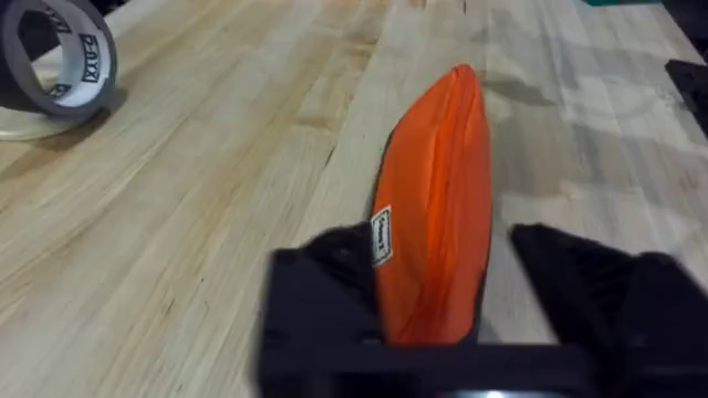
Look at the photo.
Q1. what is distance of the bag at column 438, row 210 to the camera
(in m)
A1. around 0.199 m

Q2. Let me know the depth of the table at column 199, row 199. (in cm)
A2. around 30.5 cm

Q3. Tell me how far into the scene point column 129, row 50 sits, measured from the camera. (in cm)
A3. around 43.1 cm

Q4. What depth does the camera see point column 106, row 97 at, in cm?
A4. around 37.4 cm

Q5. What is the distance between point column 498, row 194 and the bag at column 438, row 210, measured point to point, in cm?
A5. around 16.7 cm

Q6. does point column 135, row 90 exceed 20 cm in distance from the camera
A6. yes

